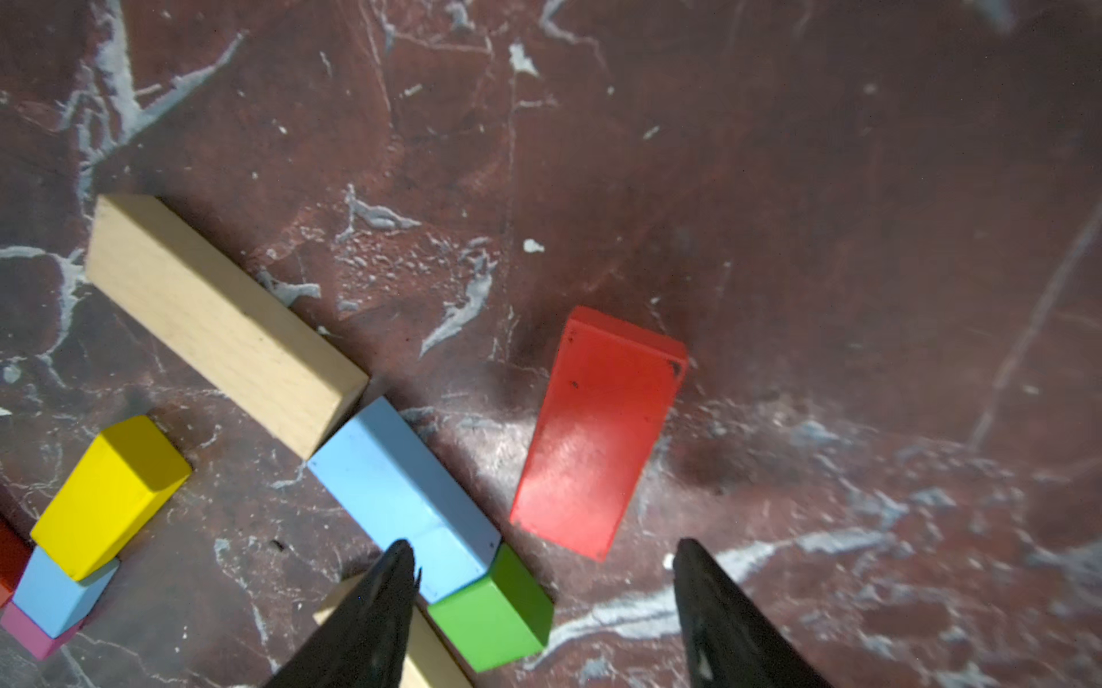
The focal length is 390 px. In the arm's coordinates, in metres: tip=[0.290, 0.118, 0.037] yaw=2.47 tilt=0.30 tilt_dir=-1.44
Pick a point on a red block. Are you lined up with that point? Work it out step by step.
Red block: at (597, 434)
Where the gripper would land: (556, 517)
Gap right in the image ≈ 0.010 m
Gap up in the image ≈ 0.026 m
Image right, in the arm's axes = (cos(yaw), sin(yaw)) = (cos(2.47), sin(2.47)) = (-0.783, 0.622)
Image up, in the arm's axes = (-sin(yaw), cos(yaw)) = (-0.622, -0.783)
Move = gap right · image right + gap up · image up = 0.010 · (-0.783, 0.622) + 0.026 · (-0.622, -0.783) = (-0.024, -0.014) m
New position = tip + move = (0.290, 0.118) + (-0.024, -0.014) = (0.266, 0.104) m
Distance to move = √((-0.024)² + (-0.014)²) = 0.028 m
Lined up (within 0.02 m)? 0.028 ≥ 0.02, so no
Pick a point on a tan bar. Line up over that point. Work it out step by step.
Tan bar: at (220, 322)
Where the gripper would land: (556, 517)
Gap right in the image ≈ -0.102 m
Gap up in the image ≈ 0.048 m
Image right, in the arm's axes = (cos(yaw), sin(yaw)) = (cos(2.47), sin(2.47)) = (-0.783, 0.622)
Image up, in the arm's axes = (-sin(yaw), cos(yaw)) = (-0.622, -0.783)
Move = gap right · image right + gap up · image up = -0.102 · (-0.783, 0.622) + 0.048 · (-0.622, -0.783) = (0.050, -0.101) m
New position = tip + move = (0.290, 0.118) + (0.050, -0.101) = (0.340, 0.017) m
Distance to move = √(0.050² + (-0.101)²) = 0.113 m
Lined up before the move (within 0.02 m)? 0.113 ≥ 0.02, so no
